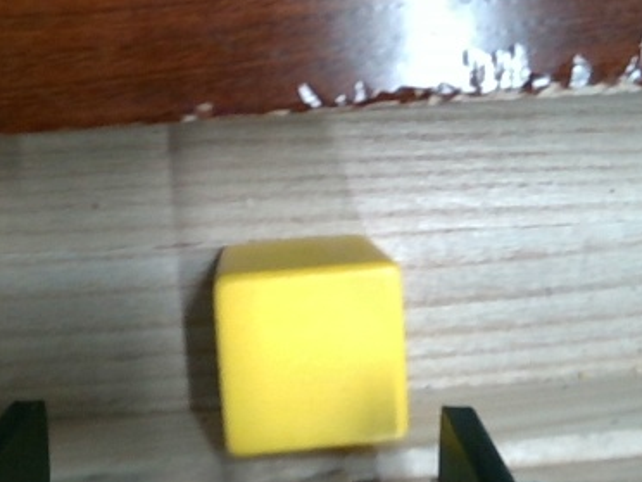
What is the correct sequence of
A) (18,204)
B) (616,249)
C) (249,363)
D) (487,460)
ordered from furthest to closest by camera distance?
1. (616,249)
2. (18,204)
3. (249,363)
4. (487,460)

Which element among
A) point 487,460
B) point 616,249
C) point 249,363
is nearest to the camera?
point 487,460

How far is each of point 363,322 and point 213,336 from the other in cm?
6.8

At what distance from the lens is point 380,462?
0.204m

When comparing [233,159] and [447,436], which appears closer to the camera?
[447,436]

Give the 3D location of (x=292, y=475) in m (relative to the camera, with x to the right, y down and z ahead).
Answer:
(-0.009, 0.069, 0.203)

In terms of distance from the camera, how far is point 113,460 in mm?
209

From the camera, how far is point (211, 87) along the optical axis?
0.133m

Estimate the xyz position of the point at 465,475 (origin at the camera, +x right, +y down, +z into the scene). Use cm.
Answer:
(2.7, 4.4, 13.1)

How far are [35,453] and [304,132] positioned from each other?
128 mm

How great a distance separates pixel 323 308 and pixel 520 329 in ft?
0.308

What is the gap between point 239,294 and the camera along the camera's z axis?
0.181 m

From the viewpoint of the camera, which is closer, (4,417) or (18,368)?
(4,417)

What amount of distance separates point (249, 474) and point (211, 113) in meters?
0.118

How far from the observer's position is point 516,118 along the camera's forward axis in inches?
9.16

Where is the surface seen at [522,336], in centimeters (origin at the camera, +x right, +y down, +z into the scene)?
(7.1, 3.3, 24.5)

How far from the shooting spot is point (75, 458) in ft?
0.690

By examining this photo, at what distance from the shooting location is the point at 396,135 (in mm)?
229

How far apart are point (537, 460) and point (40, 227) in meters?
0.174

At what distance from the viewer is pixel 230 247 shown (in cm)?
22.2

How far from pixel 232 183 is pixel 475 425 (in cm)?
11.9

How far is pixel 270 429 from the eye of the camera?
0.187 m
